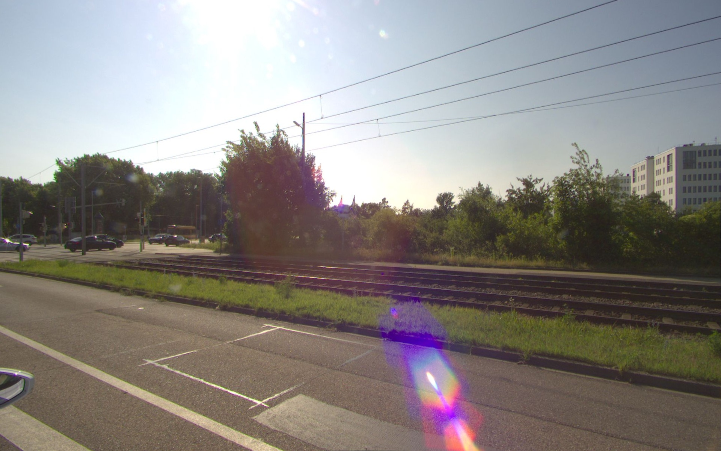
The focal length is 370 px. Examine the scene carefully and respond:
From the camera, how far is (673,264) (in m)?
16.2

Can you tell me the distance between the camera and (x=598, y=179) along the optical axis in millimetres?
18035

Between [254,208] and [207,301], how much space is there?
25294 mm

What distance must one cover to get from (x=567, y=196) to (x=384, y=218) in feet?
38.1

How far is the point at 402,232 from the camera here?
25.3 metres

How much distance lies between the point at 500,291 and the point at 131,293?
10196 millimetres

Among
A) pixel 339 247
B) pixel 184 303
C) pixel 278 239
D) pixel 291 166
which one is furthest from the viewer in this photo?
pixel 278 239

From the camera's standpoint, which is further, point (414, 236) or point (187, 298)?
point (414, 236)

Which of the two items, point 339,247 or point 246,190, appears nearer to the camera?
point 339,247

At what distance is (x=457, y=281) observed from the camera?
13798 mm

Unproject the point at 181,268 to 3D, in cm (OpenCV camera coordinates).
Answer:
(-914, 178, 1879)

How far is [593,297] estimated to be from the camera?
996 centimetres

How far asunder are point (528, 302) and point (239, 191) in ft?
93.6

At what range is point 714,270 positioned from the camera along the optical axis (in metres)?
14.8

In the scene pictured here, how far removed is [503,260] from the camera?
20.5m

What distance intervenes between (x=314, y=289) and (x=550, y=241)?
1490 cm

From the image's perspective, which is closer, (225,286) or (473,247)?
(225,286)

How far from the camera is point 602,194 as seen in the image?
17684 mm

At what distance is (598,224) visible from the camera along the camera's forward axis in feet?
58.3

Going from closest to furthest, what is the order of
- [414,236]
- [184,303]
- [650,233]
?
[184,303]
[650,233]
[414,236]

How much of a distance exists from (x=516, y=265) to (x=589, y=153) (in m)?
6.23

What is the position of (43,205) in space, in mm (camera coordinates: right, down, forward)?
(-68817, -5710, 79954)

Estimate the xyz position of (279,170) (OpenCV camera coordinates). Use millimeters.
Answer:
(-6390, -4673, 29029)
